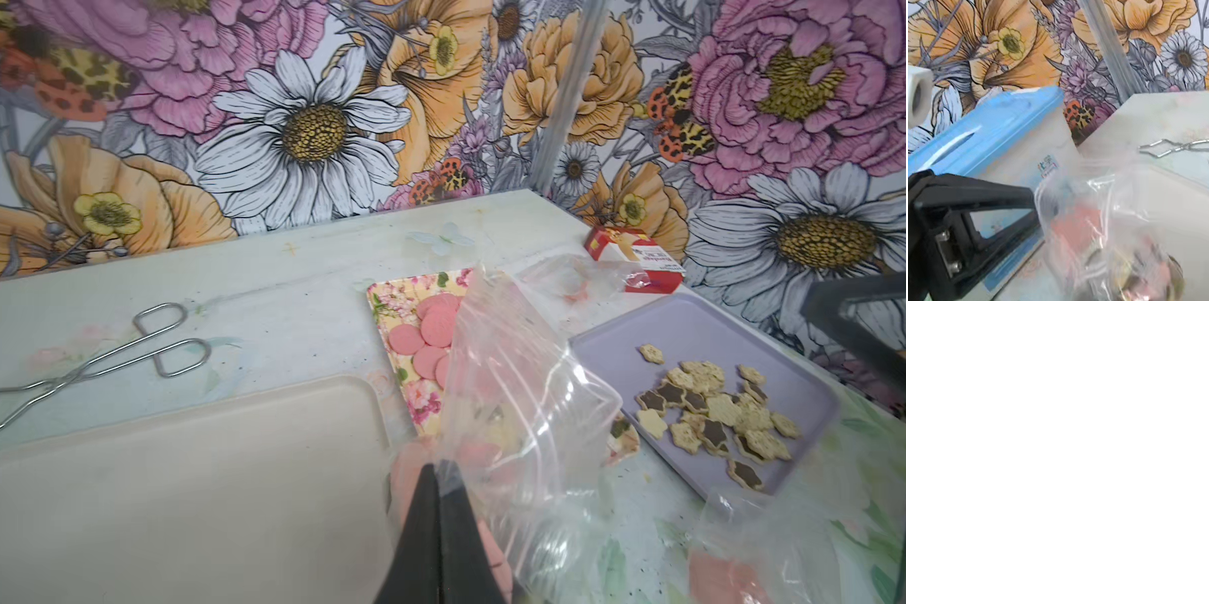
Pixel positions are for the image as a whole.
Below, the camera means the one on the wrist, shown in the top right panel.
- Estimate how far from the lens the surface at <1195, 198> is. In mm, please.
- 471 mm
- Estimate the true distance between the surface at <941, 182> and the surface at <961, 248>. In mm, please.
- 41 mm
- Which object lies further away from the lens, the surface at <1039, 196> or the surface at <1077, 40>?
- the surface at <1077, 40>
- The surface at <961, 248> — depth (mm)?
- 255 mm
